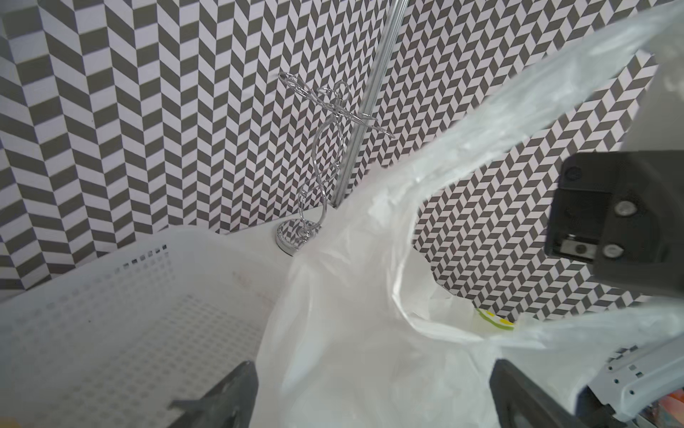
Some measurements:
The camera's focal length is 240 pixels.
Q1. Please say distance from gripper finger tip until the white perforated basket at x=110, y=314. Measure in cm.
A1. 41.2 centimetres away.

